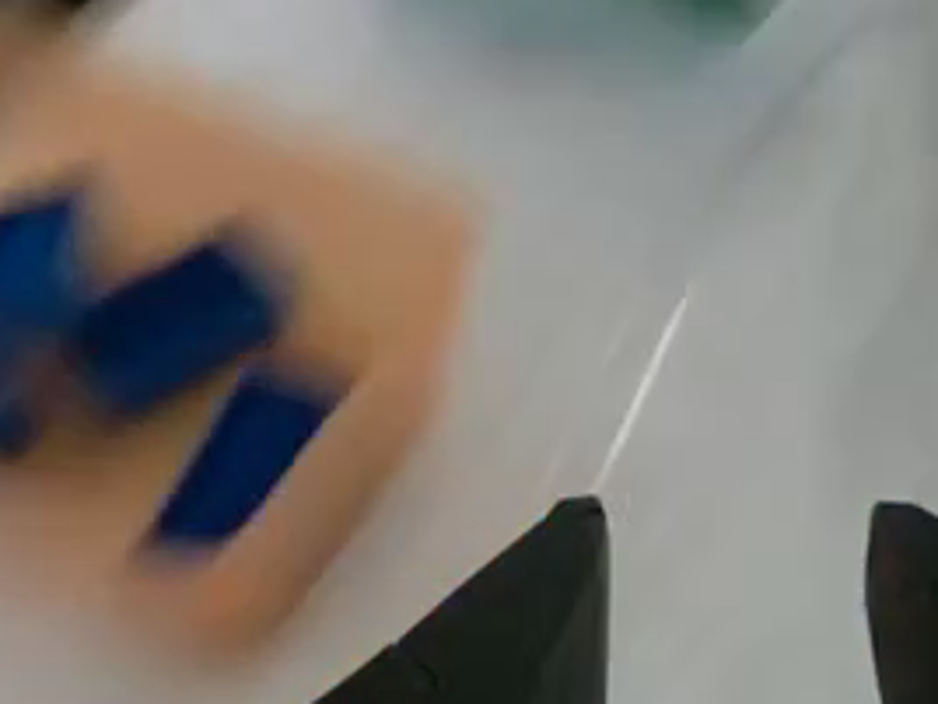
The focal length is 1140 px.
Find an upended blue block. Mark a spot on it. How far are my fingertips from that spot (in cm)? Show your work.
Where the fingertips would meet: pixel (745, 549), depth ≈ 11.0 cm
Upended blue block: pixel (267, 422), depth ≈ 30.5 cm
Ahead = object depth - fingertip depth = 30.5 - 11.0 = 19.5 cm
Right of the fingertips ≈ -11.0 cm
Down from the fingertips ≈ 0.0 cm
Distance = sqrt(ahead^2 + right^2 + down^2) = sqrt(19.5^2 + (-11.0)^2 + 0.0^2) = 22.4 cm
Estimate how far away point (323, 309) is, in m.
0.350
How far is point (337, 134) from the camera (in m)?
0.403
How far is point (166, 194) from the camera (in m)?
0.360
